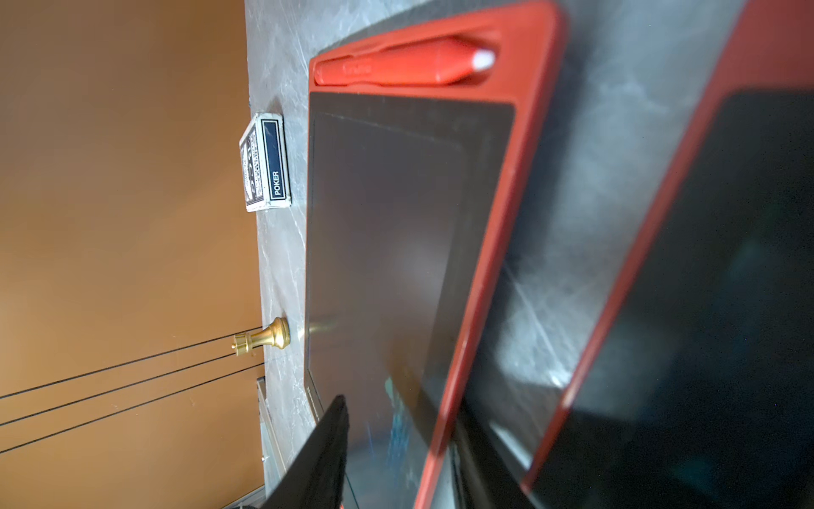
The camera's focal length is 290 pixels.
Input: How far forward along the tool axis does the tall red-framed writing tablet located at 397,242 sit relative to the gripper's fingertips? (Unit: cm)
Output: 2.9 cm
Input: Robot, how far up or down in your own frame do you need to shift to line up with the tall red-framed writing tablet located at 397,242? (Unit: cm)
Output: Up: 4.4 cm
